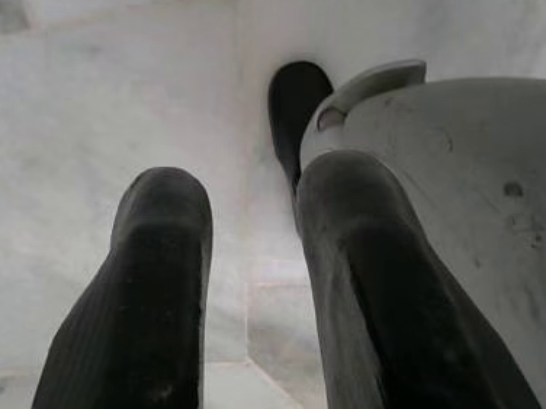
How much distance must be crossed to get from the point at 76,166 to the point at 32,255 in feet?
0.382

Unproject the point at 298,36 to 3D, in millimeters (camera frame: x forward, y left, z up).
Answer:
(607, -27, 175)

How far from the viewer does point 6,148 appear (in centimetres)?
62.4

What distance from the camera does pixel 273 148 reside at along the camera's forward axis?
0.633 m

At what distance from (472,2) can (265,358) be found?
0.442m

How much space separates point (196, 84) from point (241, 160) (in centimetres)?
9.4

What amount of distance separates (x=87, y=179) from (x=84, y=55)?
134 millimetres

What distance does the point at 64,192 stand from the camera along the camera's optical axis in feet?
2.085

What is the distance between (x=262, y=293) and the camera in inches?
26.06

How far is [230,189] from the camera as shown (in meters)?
0.640

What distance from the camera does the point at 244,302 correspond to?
26.11 inches

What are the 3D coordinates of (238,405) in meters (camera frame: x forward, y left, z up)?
(0.683, 0.040, -0.228)

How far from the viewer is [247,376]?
0.677 meters

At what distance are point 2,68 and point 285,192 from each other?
1.104 feet

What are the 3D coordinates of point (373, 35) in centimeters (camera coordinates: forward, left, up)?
(61.0, -10.4, 17.6)

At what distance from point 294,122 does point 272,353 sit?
26.2cm

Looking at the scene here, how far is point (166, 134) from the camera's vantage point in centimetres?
62.6

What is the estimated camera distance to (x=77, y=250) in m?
0.648
